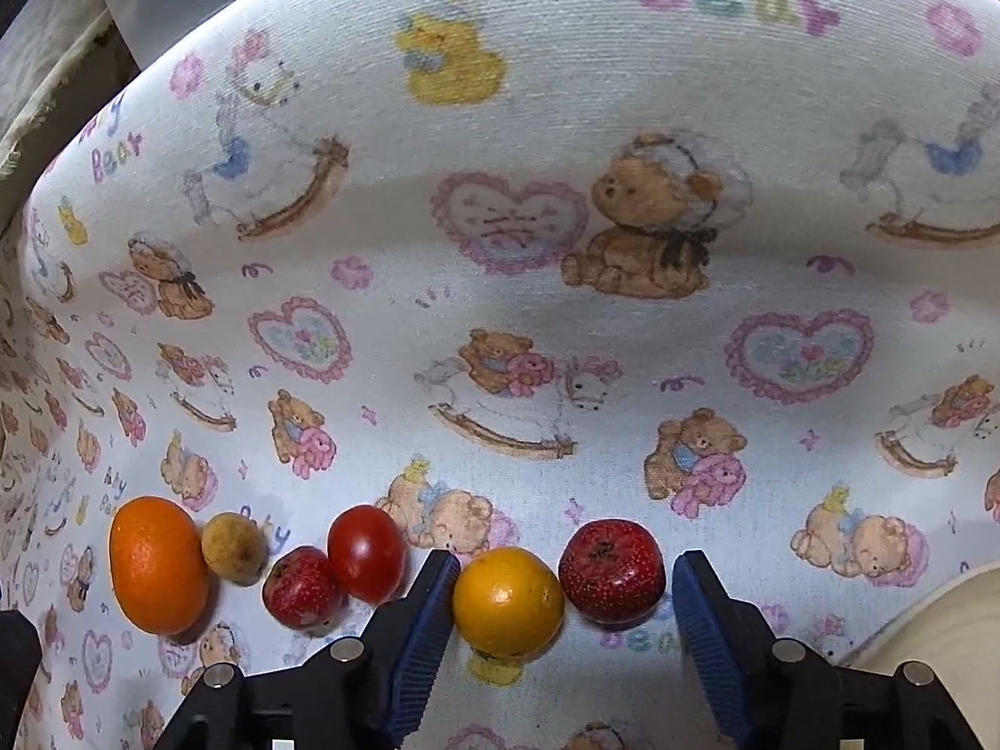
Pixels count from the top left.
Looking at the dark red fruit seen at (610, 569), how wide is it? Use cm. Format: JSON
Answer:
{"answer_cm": 2.6}
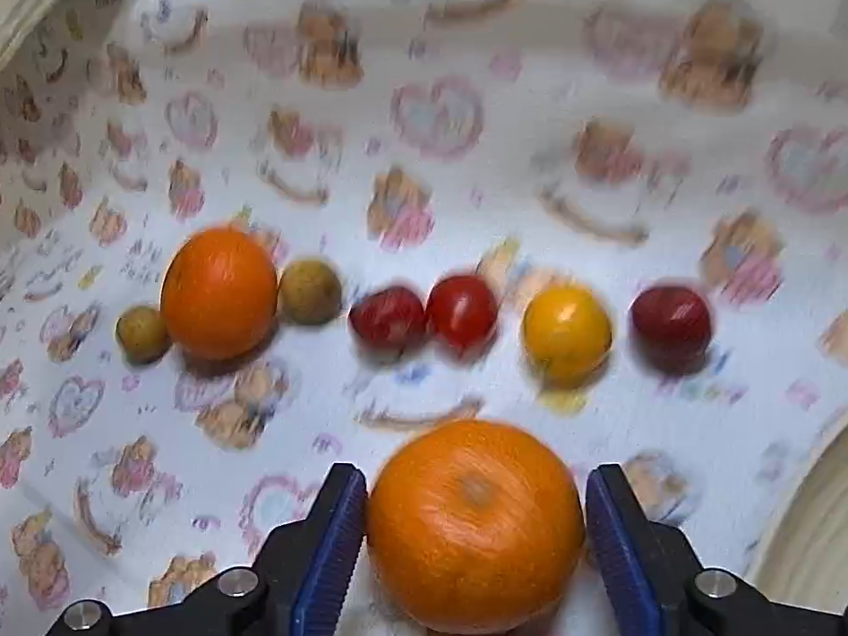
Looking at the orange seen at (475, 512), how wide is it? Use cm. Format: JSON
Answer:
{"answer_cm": 4.6}
